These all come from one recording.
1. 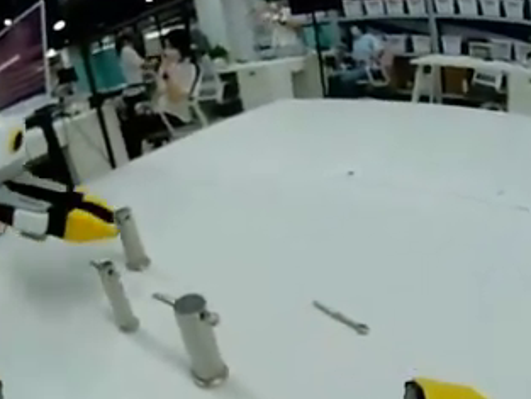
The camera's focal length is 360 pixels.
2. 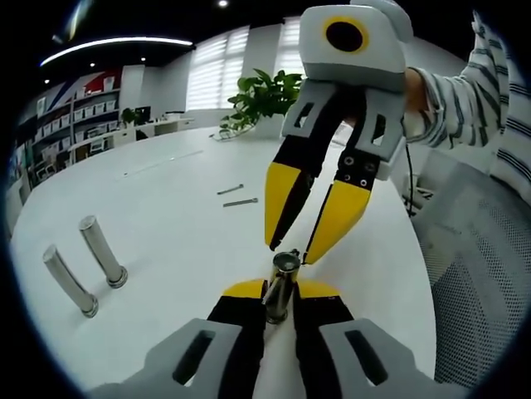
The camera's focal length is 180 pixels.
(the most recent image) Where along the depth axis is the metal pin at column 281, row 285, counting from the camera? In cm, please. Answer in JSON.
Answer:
{"answer_cm": 8.8}
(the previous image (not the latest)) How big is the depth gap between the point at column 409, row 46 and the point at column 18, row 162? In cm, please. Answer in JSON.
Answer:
{"answer_cm": 426.5}
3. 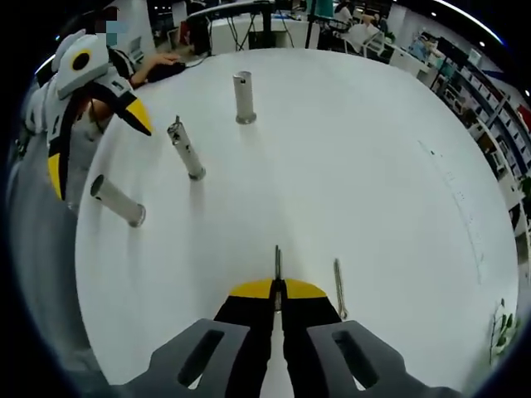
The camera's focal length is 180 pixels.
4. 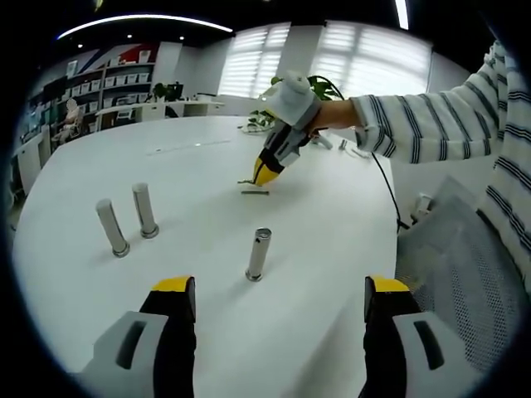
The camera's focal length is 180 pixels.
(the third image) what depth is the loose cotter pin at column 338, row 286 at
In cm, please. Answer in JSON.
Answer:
{"answer_cm": 12.3}
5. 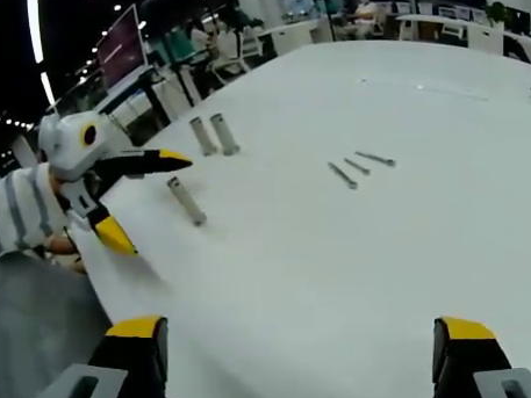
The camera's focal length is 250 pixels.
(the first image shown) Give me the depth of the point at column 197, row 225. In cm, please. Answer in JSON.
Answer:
{"answer_cm": 42.5}
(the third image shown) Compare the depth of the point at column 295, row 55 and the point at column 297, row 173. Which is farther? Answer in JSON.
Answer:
{"answer": "point at column 295, row 55"}
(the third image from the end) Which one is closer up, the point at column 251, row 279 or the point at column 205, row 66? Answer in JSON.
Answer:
{"answer": "point at column 251, row 279"}
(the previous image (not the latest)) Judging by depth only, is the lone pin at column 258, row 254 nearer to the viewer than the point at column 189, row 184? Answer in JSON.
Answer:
{"answer": true}
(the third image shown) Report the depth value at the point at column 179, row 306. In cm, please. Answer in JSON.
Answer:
{"answer_cm": 11.0}
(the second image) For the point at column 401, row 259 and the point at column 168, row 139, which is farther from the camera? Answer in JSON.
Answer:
{"answer": "point at column 168, row 139"}
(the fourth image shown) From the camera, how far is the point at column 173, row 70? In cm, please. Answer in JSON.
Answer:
{"answer_cm": 335.2}
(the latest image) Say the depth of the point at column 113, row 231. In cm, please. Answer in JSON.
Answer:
{"answer_cm": 19.9}
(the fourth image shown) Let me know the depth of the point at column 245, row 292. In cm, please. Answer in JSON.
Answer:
{"answer_cm": 15.3}
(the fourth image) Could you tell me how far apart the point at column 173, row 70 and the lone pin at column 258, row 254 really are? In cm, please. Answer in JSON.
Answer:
{"answer_cm": 583.9}
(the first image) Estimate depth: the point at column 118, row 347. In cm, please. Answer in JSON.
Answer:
{"answer_cm": 24.3}
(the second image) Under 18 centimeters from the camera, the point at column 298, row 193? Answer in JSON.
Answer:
{"answer": true}
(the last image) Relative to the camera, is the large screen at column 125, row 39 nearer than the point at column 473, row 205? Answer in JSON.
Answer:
{"answer": false}
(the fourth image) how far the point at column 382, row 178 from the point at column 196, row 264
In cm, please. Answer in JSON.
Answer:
{"answer_cm": 78.0}
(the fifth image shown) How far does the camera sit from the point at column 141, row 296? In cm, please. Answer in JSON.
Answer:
{"answer_cm": 22.3}
